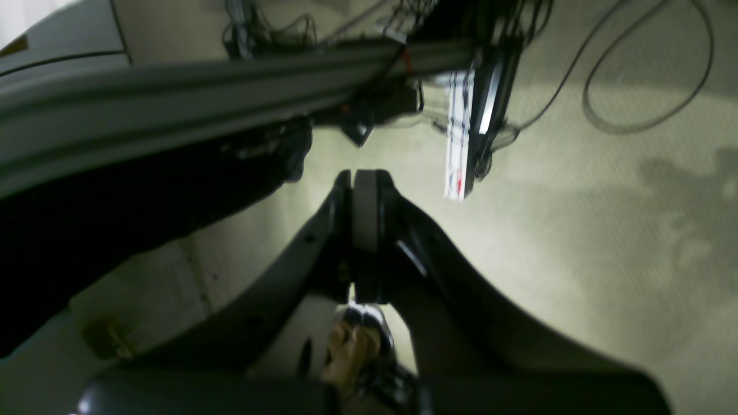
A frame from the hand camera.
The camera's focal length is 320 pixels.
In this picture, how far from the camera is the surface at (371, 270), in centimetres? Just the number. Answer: 9.6
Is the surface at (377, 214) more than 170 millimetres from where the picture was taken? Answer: No
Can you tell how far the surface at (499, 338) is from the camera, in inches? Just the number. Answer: 2.1
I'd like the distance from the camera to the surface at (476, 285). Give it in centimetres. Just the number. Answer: 6.8
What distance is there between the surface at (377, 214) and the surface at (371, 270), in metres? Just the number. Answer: 0.017
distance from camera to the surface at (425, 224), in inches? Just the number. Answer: 3.5
